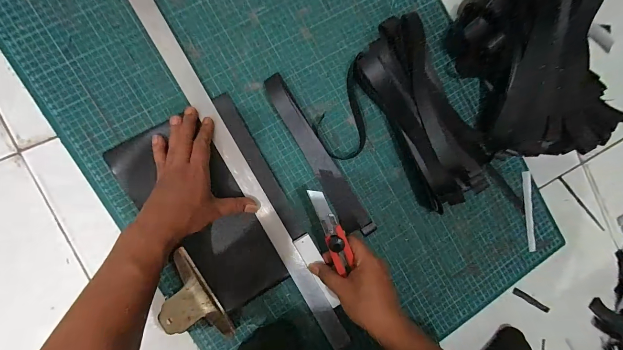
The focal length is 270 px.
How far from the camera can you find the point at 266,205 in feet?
1.308

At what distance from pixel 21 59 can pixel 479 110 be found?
26.36 inches

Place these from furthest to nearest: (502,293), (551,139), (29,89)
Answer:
1. (502,293)
2. (551,139)
3. (29,89)

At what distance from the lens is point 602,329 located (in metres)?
0.502

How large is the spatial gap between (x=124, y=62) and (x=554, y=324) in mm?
813

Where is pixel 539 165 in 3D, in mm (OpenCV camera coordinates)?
(401, -16, 484)

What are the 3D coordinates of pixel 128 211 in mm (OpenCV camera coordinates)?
(-247, 50, 370)

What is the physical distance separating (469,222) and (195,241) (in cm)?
43.3

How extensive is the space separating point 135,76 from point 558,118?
60.3 cm

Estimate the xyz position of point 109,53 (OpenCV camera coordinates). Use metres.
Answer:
(-0.273, -0.165, 0.371)

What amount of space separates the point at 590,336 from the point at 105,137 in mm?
872

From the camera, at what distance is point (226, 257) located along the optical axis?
391 mm

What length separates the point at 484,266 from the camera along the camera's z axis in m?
0.465

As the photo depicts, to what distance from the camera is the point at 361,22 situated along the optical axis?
1.418 feet

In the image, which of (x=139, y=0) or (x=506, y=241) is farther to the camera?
(x=506, y=241)

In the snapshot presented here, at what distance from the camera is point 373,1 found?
438 mm

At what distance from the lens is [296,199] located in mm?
411

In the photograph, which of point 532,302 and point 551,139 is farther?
point 532,302

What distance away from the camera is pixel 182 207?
320mm

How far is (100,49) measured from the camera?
14.56 inches

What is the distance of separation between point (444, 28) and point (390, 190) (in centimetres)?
28.8

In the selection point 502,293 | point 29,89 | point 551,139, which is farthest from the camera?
point 502,293

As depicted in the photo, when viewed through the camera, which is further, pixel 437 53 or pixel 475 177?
pixel 437 53
